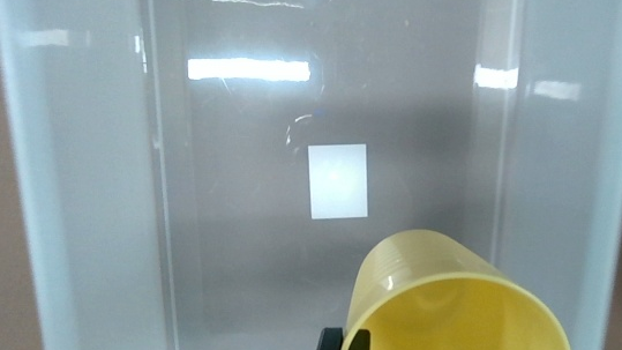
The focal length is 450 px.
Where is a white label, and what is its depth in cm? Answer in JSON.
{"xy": [338, 180], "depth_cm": 27.9}
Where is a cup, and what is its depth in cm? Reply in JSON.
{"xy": [462, 336], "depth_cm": 21.7}
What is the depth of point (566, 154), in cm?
24.3
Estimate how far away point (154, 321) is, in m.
0.27
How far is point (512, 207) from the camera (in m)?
0.29
